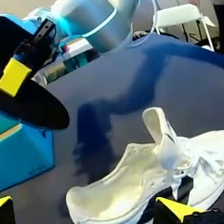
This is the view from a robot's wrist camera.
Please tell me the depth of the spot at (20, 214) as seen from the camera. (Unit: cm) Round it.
~37 centimetres

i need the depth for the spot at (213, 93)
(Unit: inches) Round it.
~18 inches

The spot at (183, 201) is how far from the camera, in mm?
~244 millimetres

